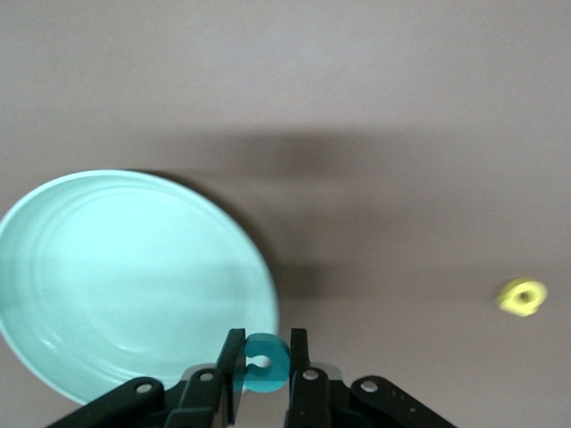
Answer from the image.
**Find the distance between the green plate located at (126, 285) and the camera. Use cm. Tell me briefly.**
25.6 cm or so.

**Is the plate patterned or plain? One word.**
Plain

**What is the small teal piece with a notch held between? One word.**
Jaws

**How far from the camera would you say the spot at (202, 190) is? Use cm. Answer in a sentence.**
It's about 23.5 cm away.

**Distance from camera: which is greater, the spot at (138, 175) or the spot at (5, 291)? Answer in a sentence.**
The spot at (5, 291) is deeper.

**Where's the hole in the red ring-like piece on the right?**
It's yellow, not red; hole's in its middle.

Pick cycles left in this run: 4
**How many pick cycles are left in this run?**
There are 4 pick cycles left.

